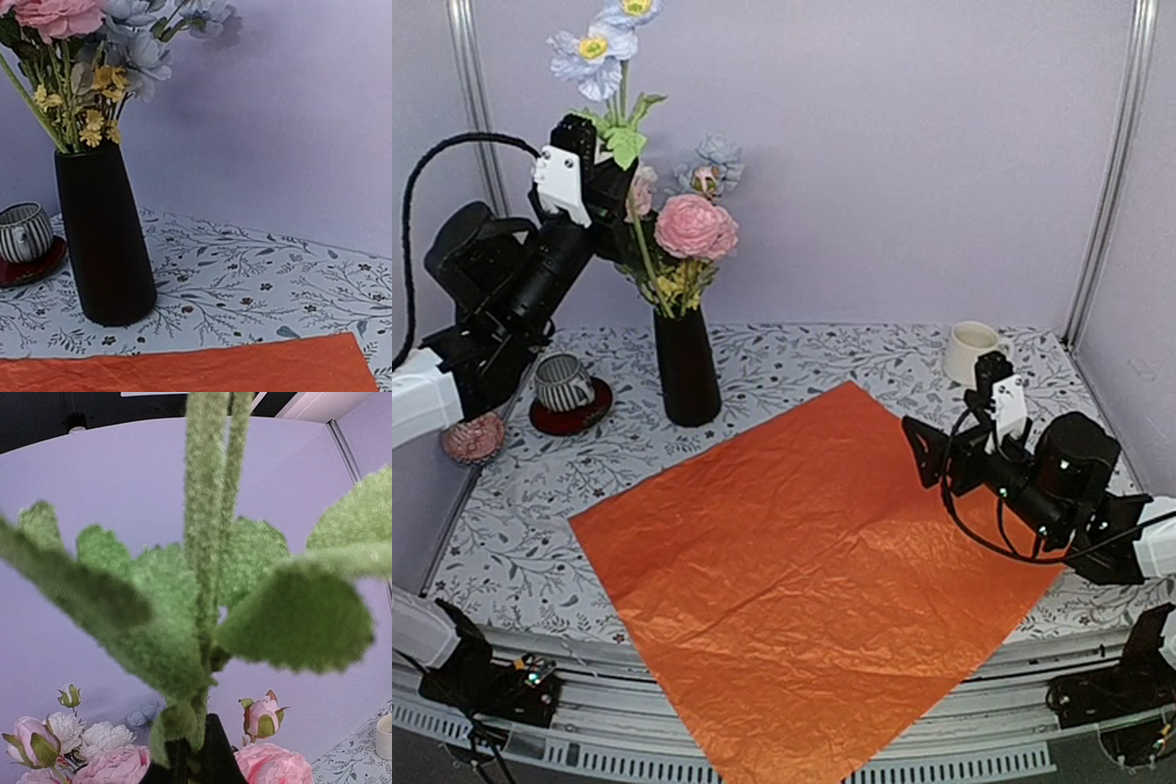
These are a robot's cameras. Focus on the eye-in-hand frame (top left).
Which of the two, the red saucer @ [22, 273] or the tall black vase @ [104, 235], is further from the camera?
the red saucer
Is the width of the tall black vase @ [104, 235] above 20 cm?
no
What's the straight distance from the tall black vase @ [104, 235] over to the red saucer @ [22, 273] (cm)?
24.4 cm
